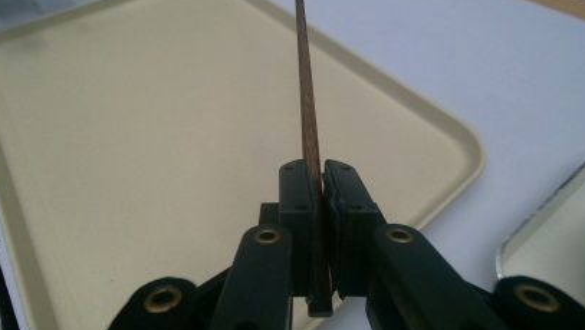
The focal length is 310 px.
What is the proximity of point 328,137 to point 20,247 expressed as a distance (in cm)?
19.6

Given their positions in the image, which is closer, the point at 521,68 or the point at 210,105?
the point at 210,105

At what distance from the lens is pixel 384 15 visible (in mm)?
322

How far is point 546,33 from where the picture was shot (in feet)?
0.98

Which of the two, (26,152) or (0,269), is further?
(26,152)

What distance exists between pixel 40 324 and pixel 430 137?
250mm

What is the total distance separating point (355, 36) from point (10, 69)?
0.32 meters

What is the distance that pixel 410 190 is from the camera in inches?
7.72

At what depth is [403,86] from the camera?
0.773 feet

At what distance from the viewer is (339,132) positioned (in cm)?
22.4

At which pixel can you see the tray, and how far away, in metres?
[446, 147], 0.215 metres

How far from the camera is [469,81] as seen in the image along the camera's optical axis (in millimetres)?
260

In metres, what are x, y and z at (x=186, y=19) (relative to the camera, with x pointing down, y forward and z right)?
(-0.151, 0.321, -0.110)

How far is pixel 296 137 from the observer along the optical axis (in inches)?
8.79

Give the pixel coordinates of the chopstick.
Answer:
(311, 124)

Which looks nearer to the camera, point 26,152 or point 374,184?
point 374,184

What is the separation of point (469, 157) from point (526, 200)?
0.137 feet

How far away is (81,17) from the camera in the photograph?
0.32 meters

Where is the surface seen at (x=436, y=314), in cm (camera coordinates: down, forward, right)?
(2.4, 4.9, 2.3)
